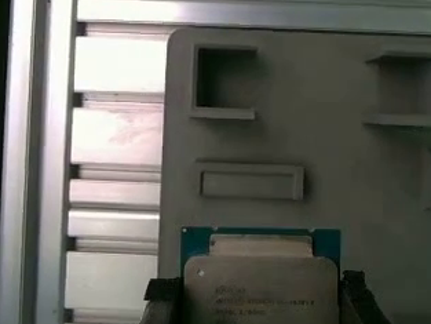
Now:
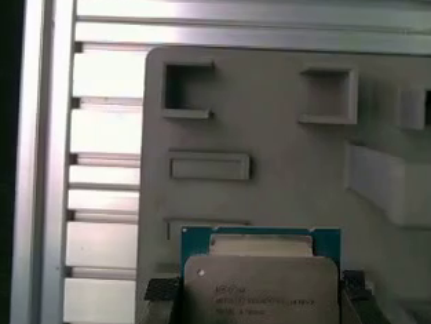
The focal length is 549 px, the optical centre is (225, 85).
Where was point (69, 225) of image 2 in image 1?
[69, 255]
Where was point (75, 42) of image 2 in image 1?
[76, 21]
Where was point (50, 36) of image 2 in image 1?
[45, 15]
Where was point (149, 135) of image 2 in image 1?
[172, 141]
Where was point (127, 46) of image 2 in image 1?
[143, 27]
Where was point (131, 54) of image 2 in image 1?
[149, 37]
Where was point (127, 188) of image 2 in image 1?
[144, 209]
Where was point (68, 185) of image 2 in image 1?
[68, 204]
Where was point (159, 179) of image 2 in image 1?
[185, 198]
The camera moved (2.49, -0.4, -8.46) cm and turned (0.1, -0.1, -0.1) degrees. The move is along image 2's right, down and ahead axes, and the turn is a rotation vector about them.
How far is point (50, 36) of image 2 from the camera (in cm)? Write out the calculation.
In image 1: (45, 15)
Lens distortion: small
Without the rotation = (45, 15) rotated by (-0.1, 0.1, 0.1) degrees = (46, 16)
Parallax in y = 16 - 36 = -20 px
Pixels from centre = 16 - 85 = -69 px
Depth = (focal length · move down - pixels from centre · move ahead) / parallax = (549 · (-0.4) - (-69) · (-8.46)) / (-20) = (-219.6 - 583.74) / (-20) = -803.34 / (-20) = 40.2 cm
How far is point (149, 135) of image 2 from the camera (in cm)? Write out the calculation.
In image 1: (172, 141)
Lens distortion: small
Without the rotation = (172, 141) rotated by (-0.1, 0.1, 0.1) degrees = (173, 142)
Parallax in x = 173 - 149 = 24 px
Pixels from centre = 173 - 225 = -52 px
Depth = (focal length · move right - pixels from centre · move ahead) / parallax = (549 · 2.49 - (-52) · (-8.46)) / 24 = (1367.01 - 439.92) / 24 = 927.09 / 24 = 38.6 cm
